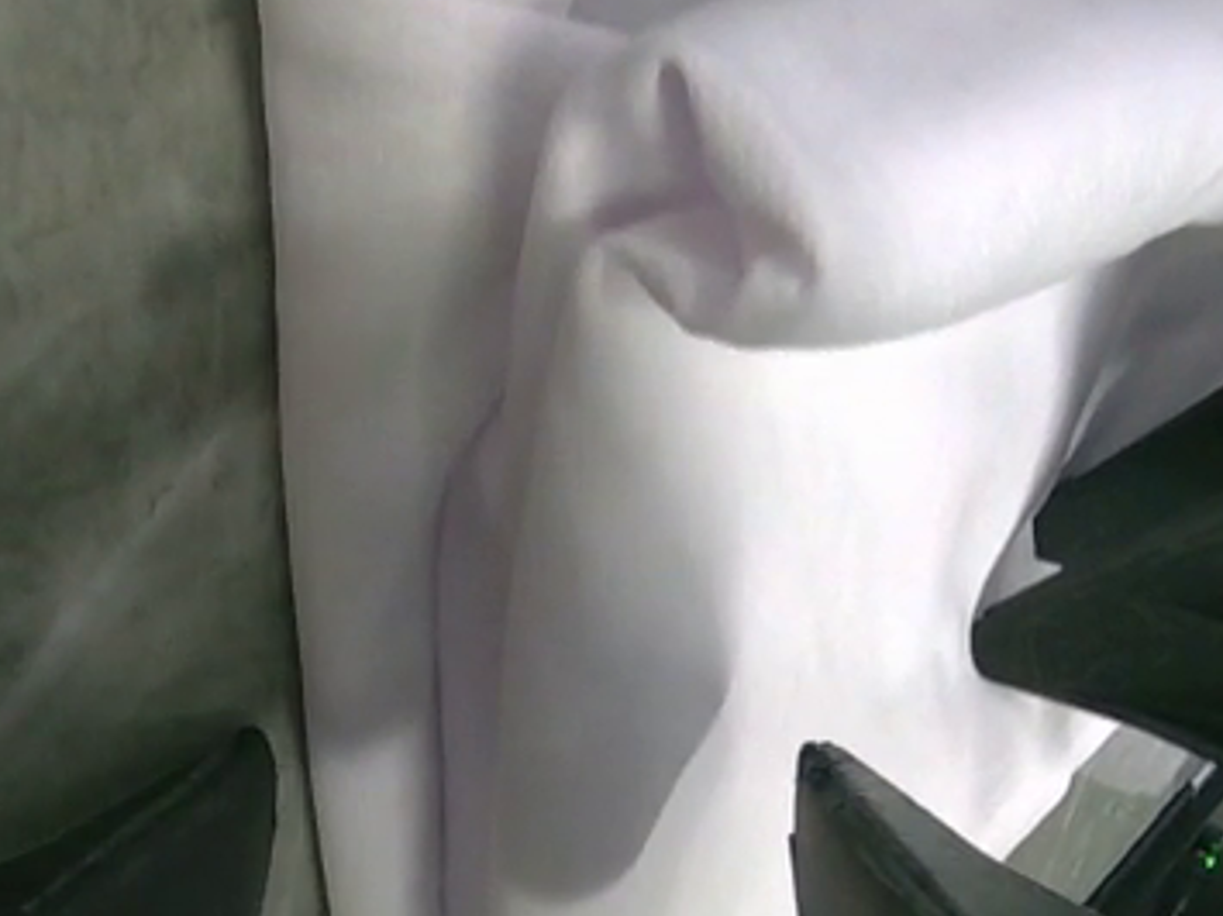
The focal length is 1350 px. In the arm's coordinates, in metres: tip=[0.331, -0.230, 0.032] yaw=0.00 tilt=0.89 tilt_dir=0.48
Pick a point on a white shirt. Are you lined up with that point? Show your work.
White shirt: pixel (742, 218)
Where the gripper would land if it went straight down: (519, 767)
Offset right in the image ≈ 0.003 m
Offset up in the image ≈ 0.063 m
Image right, in the arm's axes = (cos(yaw), sin(yaw)) = (cos(0.00), sin(0.00)) = (1.000, 0.000)
Image up, in the arm's axes = (-sin(yaw), cos(yaw)) = (0.000, 1.000)
Move = offset right * image right + offset up * image up = 0.003 * (1.000, 0.000) + 0.063 * (0.000, 1.000) = (0.003, 0.063) m
New position = tip + move = (0.331, -0.230) + (0.003, 0.063) = (0.334, -0.167) m
Distance to move = sqrt(0.003^2 + 0.063^2) = 0.063 m
Lined up (within 0.02 m)? 0.063 >= 0.02, so no
